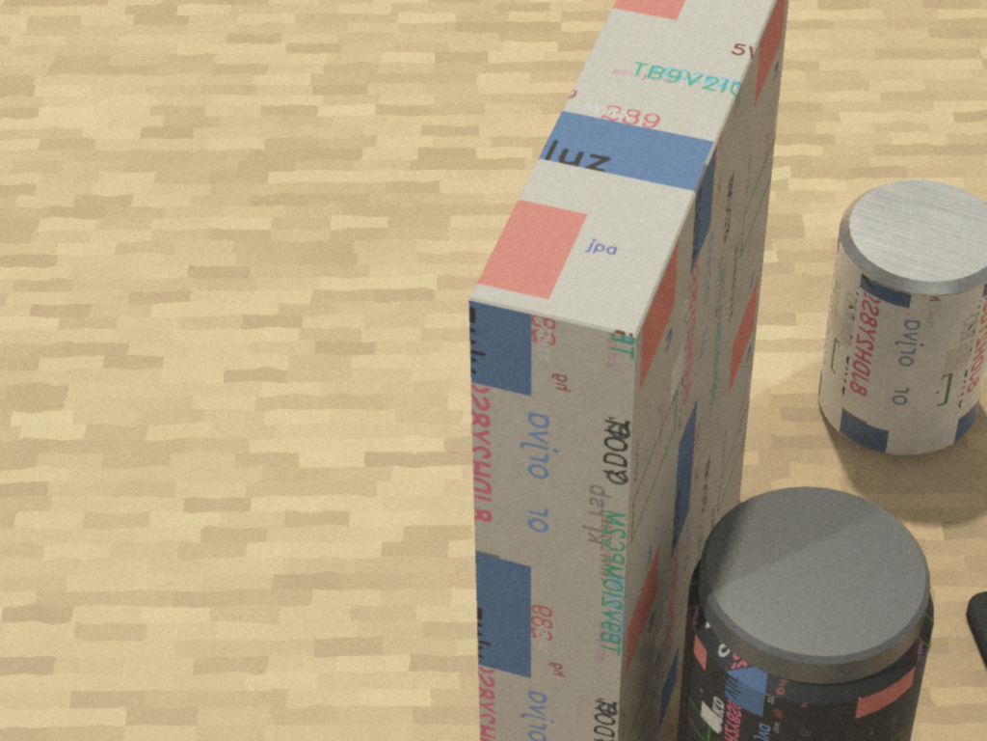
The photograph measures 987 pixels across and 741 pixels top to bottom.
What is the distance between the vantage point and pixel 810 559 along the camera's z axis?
0.824 metres

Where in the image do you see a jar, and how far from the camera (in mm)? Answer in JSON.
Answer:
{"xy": [806, 623], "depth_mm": 804}

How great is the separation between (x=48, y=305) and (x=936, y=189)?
17.07 inches

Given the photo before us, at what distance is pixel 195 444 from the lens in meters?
1.070

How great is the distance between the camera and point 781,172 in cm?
120.0

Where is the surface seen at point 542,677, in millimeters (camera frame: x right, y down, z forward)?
(18, 111, 835)

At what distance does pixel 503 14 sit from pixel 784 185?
0.207 meters

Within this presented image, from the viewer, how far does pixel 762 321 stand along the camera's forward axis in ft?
3.684

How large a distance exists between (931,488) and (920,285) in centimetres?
11.1

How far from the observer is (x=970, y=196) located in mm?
1020

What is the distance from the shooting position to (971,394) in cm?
104.2

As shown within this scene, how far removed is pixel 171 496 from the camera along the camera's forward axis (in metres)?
1.048

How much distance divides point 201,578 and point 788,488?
0.963 ft

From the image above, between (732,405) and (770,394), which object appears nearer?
(732,405)

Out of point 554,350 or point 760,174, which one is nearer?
point 554,350

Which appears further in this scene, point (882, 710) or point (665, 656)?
point (665, 656)

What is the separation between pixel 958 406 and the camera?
1.040 metres

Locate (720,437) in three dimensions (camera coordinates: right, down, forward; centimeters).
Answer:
(9.2, 2.7, 93.4)
